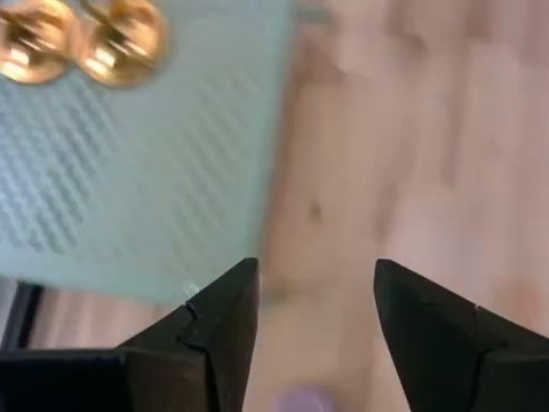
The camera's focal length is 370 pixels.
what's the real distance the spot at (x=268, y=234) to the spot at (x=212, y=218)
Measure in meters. Approximately 0.149 m.
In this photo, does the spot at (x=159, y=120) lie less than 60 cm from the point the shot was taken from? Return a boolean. True
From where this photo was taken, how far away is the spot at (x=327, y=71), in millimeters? Approximately 410 mm.
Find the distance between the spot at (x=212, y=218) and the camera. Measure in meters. Approximately 0.241 m.
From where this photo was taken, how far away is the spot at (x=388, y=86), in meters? Approximately 0.396 m.
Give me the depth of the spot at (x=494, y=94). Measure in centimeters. Approximately 37.5 cm.
